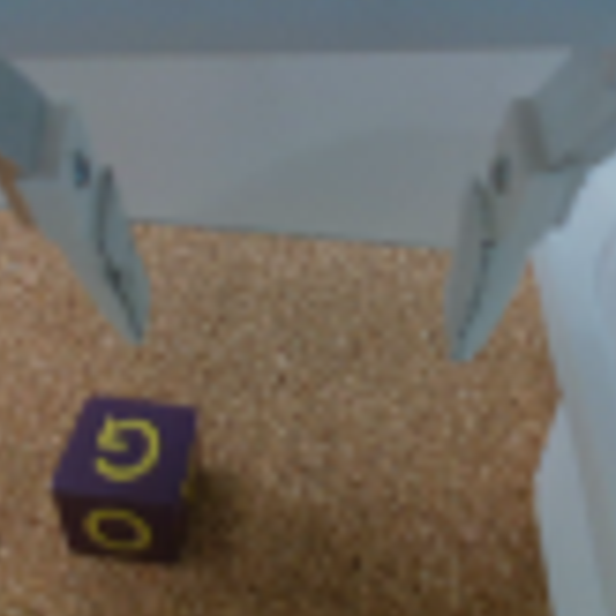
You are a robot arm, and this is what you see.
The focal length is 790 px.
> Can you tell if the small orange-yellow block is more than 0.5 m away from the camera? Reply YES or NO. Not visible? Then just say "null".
null
> Find a purple block. Give the pixel, then the depth in m. Not visible? Then just say "null".
(131, 469), 0.23 m
